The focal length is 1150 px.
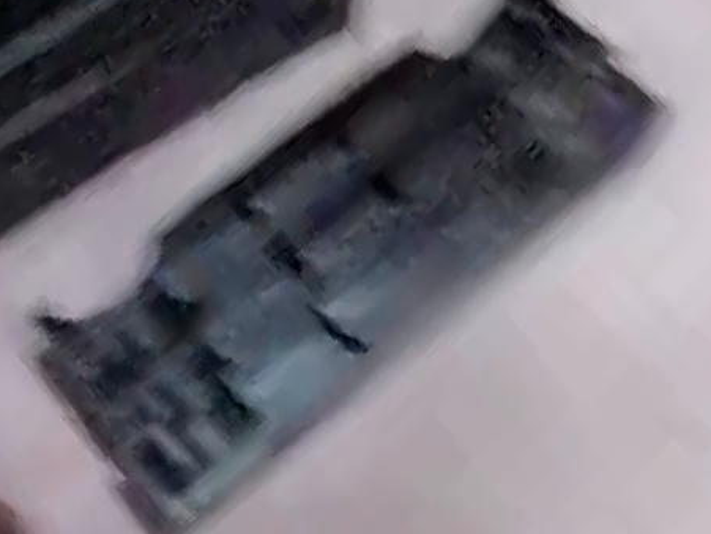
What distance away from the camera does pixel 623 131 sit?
1.215 ft

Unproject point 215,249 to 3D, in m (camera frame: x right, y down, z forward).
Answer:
(-0.042, -0.005, 0.348)

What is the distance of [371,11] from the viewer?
0.391 m

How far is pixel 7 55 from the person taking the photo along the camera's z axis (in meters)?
1.035

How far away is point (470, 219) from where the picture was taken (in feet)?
1.202

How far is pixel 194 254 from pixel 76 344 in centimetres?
4.4

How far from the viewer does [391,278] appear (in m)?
0.360

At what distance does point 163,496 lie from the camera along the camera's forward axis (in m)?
0.325

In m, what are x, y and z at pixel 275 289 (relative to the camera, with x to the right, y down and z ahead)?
(-0.025, 0.007, 0.351)

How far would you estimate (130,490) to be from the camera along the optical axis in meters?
0.325

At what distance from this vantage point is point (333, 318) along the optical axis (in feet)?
1.164

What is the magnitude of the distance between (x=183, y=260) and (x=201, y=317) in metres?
0.018

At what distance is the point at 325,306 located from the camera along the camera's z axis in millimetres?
355

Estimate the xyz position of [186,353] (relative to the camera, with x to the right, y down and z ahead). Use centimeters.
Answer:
(-5.0, 2.6, 34.0)

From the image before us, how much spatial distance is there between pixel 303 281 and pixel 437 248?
4.4cm
